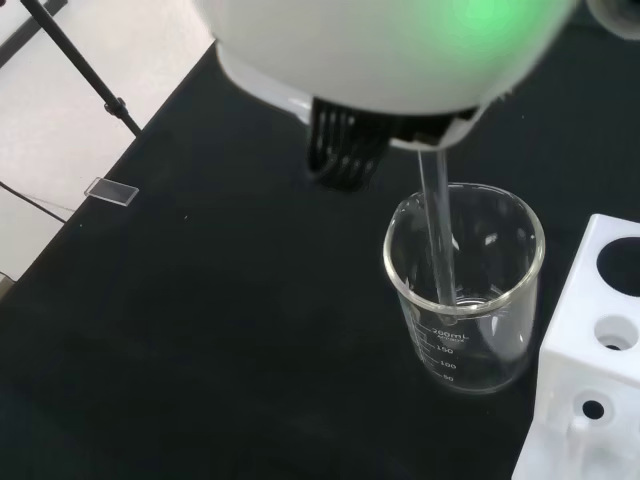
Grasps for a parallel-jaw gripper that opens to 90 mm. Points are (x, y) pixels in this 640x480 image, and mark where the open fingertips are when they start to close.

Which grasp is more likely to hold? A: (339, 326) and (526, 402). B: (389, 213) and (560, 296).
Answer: B

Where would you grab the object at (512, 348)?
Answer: [[365, 270], [567, 248]]

